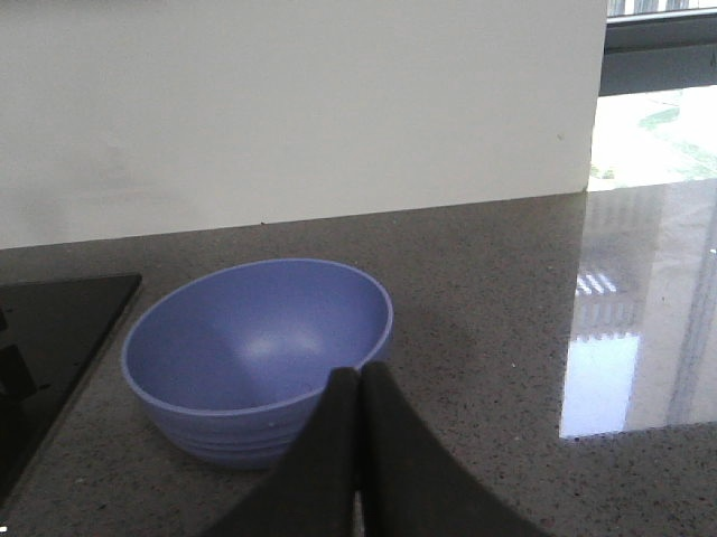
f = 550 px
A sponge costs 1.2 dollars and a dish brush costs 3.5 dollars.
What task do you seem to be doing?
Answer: I seem to be reaching towards the blue bowl on the counter, perhaps to pick it up or put something in it.
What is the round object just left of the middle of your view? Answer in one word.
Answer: Bowl
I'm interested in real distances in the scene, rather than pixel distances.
How far apart, point to point, are the point at (292, 25) and the point at (315, 451)?
Answer: 20.6 inches
For this image, determine the depth of the speckled grey stone counter seen at (482, 291).
Answer: 18.1 inches
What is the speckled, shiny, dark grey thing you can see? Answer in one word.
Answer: Counter
Work out how far the speckled grey stone counter seen at (482, 291) is from the light blue ribbed bowl seen at (259, 352).
Answer: 7.6 inches
Please tell me whether the light blue ribbed bowl seen at (259, 352) or the point at (343, 195) is farther from the camera.
Answer: the point at (343, 195)
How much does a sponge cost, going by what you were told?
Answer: A sponge costs 1.2 dollars.
